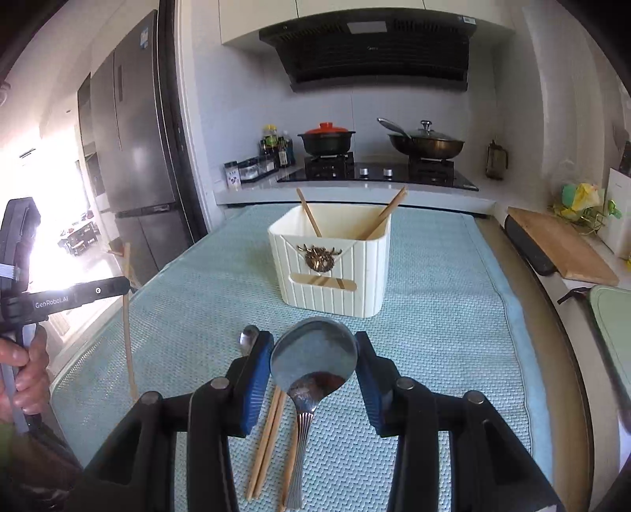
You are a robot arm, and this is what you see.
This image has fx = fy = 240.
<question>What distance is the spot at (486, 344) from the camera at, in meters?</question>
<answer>~0.261 m.</answer>
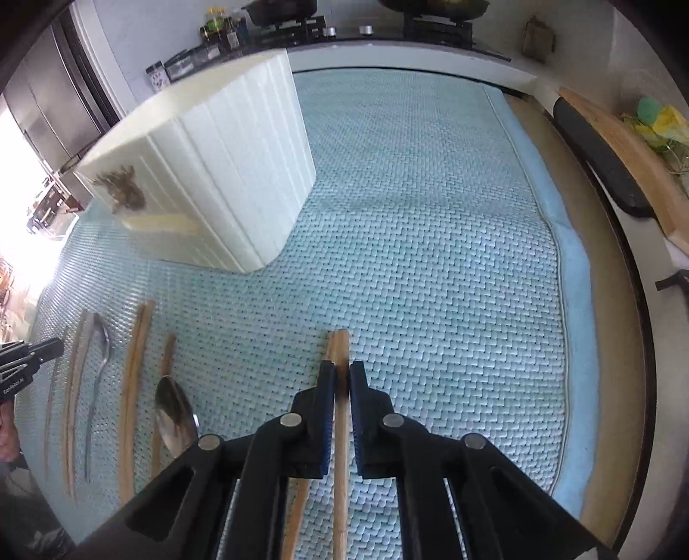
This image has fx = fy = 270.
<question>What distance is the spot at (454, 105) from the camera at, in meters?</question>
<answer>~0.281 m.</answer>
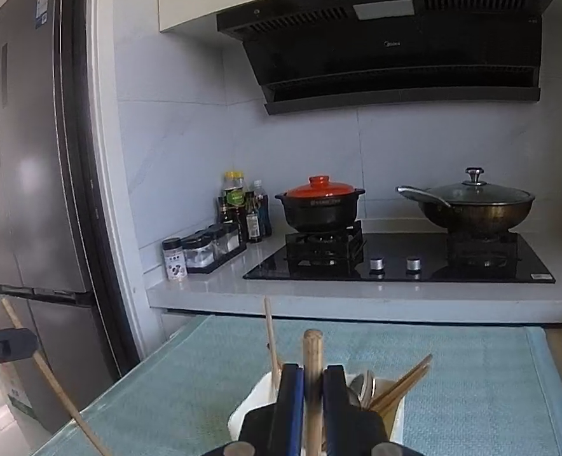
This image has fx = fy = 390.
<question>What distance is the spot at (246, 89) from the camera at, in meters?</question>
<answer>~1.373 m.</answer>
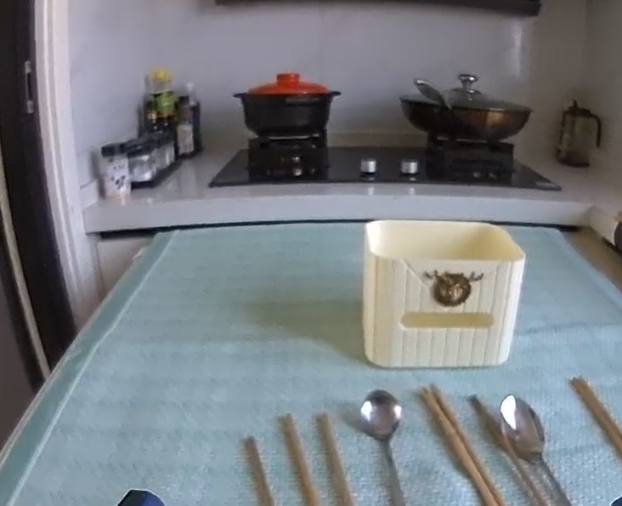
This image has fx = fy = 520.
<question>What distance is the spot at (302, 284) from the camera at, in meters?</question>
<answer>~0.752 m.</answer>
